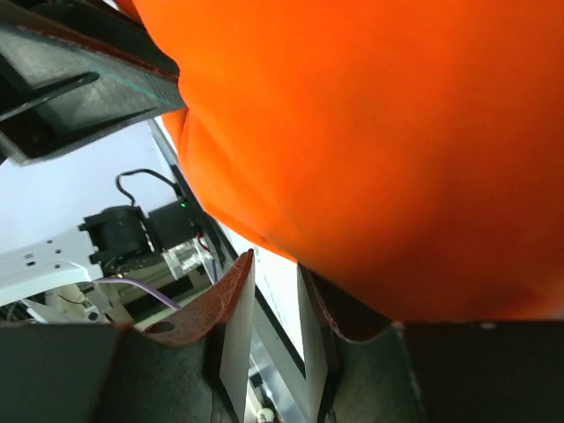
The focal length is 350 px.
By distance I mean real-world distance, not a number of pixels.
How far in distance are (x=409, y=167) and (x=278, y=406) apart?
2.238 ft

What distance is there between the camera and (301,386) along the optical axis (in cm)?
31.6

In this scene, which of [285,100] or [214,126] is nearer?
[285,100]

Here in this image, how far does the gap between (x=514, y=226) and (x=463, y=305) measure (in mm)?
26

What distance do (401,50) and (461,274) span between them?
58mm

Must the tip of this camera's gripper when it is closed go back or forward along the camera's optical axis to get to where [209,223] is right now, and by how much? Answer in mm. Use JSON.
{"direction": "forward", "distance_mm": 312}

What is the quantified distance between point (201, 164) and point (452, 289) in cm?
10.9

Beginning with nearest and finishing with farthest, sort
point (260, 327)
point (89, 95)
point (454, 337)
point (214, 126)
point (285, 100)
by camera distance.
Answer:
point (454, 337)
point (285, 100)
point (214, 126)
point (89, 95)
point (260, 327)

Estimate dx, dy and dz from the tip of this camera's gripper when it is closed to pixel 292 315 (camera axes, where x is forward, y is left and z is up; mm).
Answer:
(91, -10, -51)

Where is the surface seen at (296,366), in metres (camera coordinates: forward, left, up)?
(0.309, -0.015, -0.139)

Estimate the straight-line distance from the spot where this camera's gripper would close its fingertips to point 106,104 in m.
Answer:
0.101

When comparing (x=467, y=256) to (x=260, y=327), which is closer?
(x=467, y=256)

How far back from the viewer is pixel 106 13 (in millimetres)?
152

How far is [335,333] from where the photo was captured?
6.9cm

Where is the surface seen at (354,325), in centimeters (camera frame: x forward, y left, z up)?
(7.4, -1.6, -2.4)

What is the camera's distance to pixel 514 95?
0.067 m

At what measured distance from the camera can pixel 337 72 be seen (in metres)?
0.089

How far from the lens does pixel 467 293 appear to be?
9.0 centimetres

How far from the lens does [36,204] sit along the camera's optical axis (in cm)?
69.6

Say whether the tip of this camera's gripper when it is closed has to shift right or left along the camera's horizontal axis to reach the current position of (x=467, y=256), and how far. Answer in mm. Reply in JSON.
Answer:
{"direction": "right", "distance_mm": 49}

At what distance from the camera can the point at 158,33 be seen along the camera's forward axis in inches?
4.72

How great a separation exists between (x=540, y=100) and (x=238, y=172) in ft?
0.299

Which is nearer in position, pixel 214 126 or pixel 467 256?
pixel 467 256

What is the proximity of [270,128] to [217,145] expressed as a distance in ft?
0.112

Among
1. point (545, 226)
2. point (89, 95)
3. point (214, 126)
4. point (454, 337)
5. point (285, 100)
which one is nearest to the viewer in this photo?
point (454, 337)

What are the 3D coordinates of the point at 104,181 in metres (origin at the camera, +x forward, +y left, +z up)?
(0.748, 0.384, 0.068)

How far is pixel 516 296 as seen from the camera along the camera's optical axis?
0.083 metres
